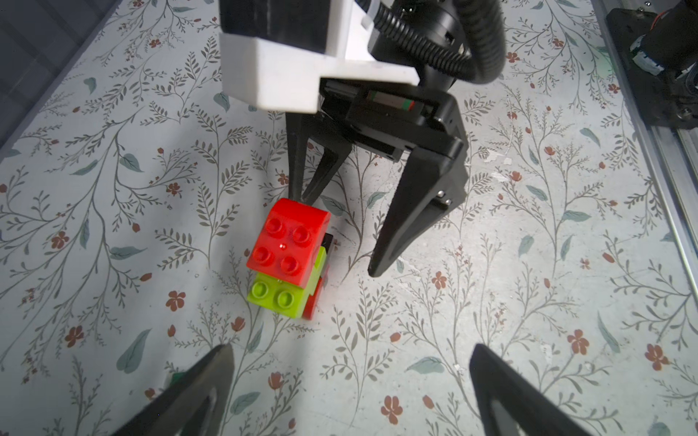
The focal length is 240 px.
How far does the camera sit from point (115, 255)? Answer in cm.
22.7 cm.

What's the depth to point (433, 254)? Answer in cm.
23.2 cm.

depth from camera for the lime green brick @ (279, 297)
Answer in cm.
13.6 cm.

How much extra depth does point (451, 344) have over the top red brick @ (290, 241)? Answer in cm.
6.8 cm.

Given point (60, 23) and point (362, 162), return the one farther from the camera.
Point (60, 23).

